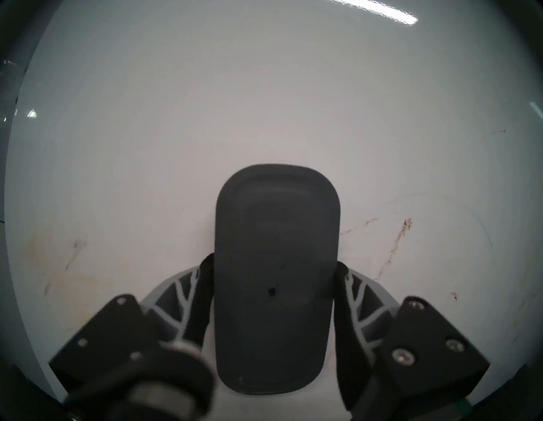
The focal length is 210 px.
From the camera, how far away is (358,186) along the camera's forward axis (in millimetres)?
112

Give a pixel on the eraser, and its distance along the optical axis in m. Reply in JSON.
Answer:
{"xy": [275, 236], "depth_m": 0.093}

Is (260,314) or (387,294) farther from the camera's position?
(260,314)

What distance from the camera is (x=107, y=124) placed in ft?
0.309

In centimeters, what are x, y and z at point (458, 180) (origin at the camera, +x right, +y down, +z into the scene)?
(12.1, -1.9, 11.8)

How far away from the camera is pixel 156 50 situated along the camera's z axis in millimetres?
92

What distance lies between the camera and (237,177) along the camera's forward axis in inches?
3.52

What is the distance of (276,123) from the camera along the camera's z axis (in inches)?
4.08

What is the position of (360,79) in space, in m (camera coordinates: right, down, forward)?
(0.049, -0.071, 0.105)

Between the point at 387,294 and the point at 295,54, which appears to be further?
the point at 295,54

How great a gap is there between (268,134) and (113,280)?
0.379 feet

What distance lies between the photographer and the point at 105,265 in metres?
0.102

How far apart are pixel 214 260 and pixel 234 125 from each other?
6.6 cm

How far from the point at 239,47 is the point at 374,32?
8.0 centimetres

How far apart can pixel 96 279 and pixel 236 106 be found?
0.122 meters

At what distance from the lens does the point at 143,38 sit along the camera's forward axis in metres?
0.091

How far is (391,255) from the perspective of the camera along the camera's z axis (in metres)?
0.119
